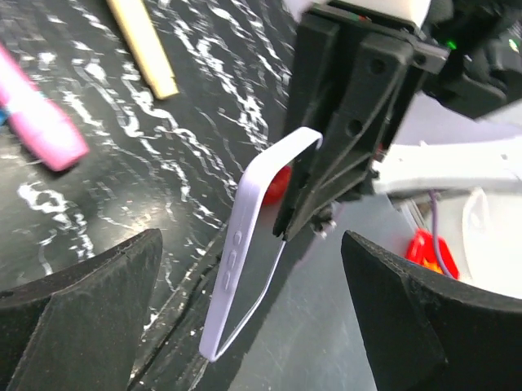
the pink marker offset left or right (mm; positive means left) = 192
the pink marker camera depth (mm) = 291
